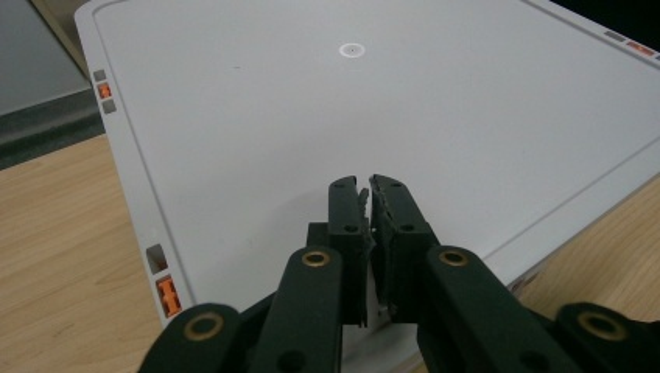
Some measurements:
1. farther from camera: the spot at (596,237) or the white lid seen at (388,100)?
the spot at (596,237)
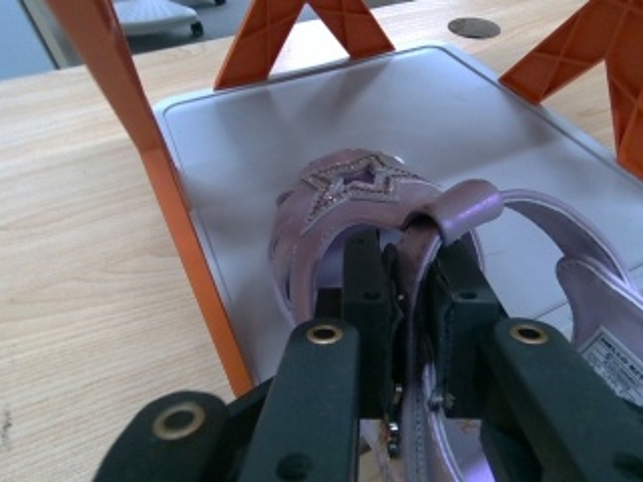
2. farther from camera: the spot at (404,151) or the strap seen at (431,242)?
the spot at (404,151)
